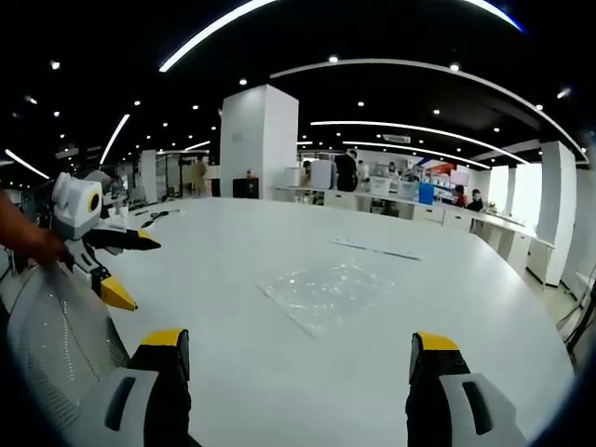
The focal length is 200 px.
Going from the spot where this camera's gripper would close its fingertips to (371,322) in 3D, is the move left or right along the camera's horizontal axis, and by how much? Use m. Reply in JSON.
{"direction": "right", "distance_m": 0.101}

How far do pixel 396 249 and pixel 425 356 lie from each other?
56.8 cm

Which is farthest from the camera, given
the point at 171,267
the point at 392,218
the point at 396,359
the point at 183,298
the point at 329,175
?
the point at 329,175

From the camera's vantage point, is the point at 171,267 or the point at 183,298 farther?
the point at 171,267

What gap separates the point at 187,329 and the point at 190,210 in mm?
988

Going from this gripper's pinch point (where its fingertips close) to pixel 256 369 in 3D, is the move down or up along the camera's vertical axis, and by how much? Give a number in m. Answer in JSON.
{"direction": "down", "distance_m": 0.097}

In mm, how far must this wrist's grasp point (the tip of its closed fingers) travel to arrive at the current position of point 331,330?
157

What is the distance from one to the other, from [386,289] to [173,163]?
269.65 inches

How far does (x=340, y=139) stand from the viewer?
18.270 feet

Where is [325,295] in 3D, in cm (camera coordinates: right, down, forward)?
(4.9, 10.4, 34.4)

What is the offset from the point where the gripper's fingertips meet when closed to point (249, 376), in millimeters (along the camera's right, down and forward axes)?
(-67, 101, 50)

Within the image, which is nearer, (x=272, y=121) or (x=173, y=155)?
(x=272, y=121)

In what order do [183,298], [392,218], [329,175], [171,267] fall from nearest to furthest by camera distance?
1. [183,298]
2. [171,267]
3. [392,218]
4. [329,175]

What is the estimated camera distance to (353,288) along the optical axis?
0.367 m

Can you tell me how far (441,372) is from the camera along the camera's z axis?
49 mm

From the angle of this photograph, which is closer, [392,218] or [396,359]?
[396,359]

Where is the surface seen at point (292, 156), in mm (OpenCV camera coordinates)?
(-95, -1378, 3131)

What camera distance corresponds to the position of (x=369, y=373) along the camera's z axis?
181mm

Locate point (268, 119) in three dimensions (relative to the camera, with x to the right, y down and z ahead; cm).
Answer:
(-43.1, -172.1, 245.8)

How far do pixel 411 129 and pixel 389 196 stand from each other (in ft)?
12.577

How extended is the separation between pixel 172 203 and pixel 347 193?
76.16 inches

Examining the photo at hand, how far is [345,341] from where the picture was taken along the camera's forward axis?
23.8 centimetres

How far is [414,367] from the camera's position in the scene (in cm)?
6.6

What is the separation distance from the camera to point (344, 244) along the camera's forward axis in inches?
23.65

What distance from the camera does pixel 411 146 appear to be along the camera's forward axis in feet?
16.633

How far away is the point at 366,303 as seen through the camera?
1.051 feet

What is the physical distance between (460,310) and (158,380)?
1.435 feet
